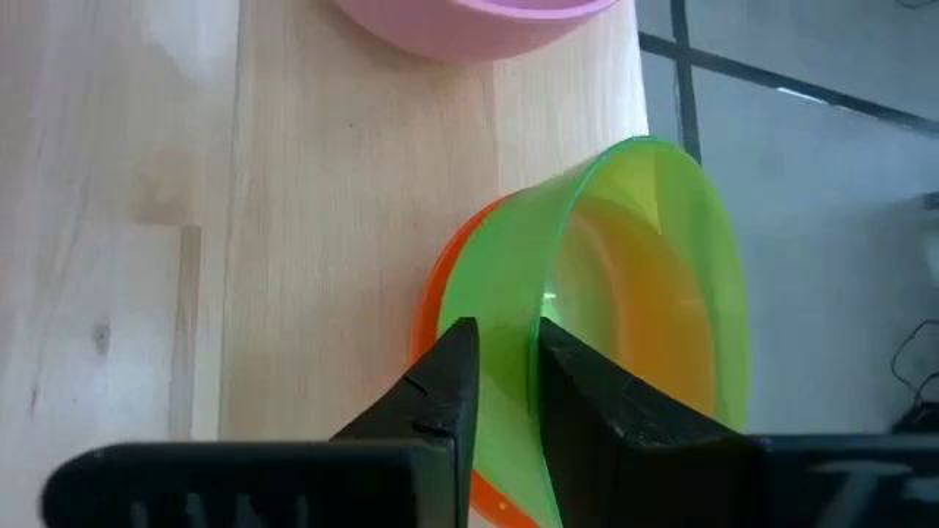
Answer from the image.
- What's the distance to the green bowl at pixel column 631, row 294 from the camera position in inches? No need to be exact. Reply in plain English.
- Approximately 6 inches.
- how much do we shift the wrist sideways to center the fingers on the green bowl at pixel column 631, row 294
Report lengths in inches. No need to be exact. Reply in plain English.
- Roughly 2 inches right.
